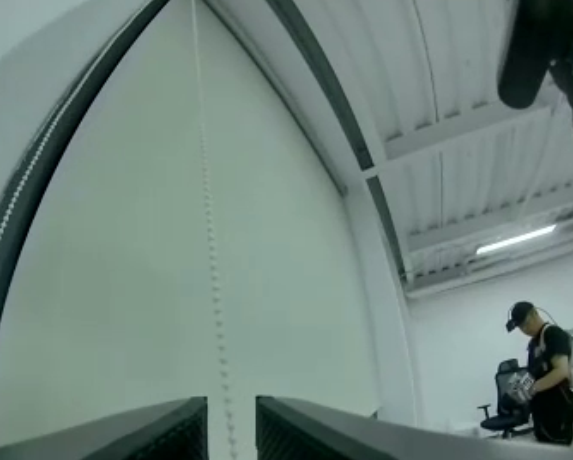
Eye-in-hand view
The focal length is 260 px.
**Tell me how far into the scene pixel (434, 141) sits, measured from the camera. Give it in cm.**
Approximately 171.8 cm.

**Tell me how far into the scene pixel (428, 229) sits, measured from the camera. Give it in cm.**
Approximately 294.8 cm.

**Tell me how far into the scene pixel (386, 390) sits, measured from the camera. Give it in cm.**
Approximately 112.0 cm.

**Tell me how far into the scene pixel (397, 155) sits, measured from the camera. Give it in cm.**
Approximately 179.7 cm.

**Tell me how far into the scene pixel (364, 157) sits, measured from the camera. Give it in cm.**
Approximately 178.8 cm.

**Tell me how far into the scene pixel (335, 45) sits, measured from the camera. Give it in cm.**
Approximately 112.2 cm.

